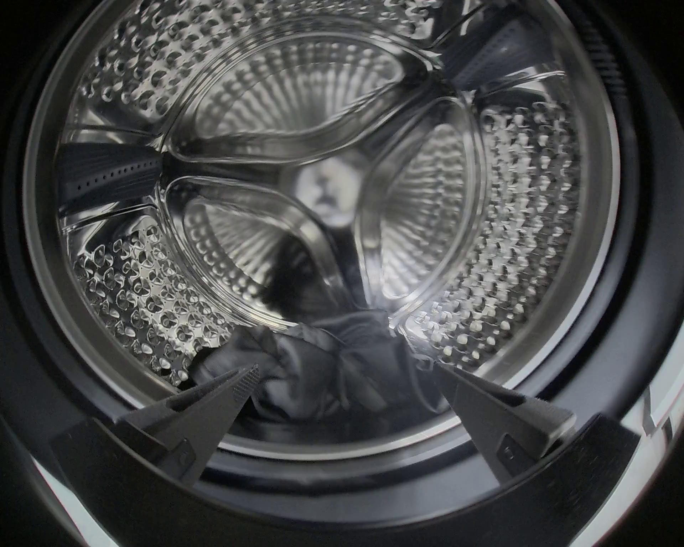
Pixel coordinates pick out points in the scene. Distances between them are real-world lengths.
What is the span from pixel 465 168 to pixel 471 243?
0.12 metres

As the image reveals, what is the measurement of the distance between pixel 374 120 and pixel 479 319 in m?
0.28

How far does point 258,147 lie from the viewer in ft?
0.61

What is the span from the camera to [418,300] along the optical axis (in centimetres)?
30.9

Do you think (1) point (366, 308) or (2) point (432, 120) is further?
(1) point (366, 308)

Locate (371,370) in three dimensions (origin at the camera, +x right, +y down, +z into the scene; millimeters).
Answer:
(25, 82, 145)

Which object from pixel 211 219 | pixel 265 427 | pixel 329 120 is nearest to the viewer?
pixel 265 427

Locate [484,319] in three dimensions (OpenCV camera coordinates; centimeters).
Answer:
(18.4, 6.0, 19.8)

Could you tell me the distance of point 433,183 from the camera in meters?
0.24

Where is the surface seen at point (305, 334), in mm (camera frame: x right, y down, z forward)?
(-45, 77, 222)

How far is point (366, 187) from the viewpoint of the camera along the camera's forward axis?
22.0cm

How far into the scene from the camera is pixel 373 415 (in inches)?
5.12

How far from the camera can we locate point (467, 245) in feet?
0.86

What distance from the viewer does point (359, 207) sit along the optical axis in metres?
0.23

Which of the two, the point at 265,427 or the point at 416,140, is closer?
the point at 265,427

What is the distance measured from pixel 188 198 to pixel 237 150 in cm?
10.8

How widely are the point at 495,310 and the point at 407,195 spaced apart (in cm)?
19.1

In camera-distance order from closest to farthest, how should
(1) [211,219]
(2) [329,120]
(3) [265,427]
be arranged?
(3) [265,427], (2) [329,120], (1) [211,219]

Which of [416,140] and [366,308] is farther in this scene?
[366,308]

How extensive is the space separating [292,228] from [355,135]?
0.463ft

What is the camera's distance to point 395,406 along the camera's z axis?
0.13m

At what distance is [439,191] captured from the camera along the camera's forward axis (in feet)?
0.81

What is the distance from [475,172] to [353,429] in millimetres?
350
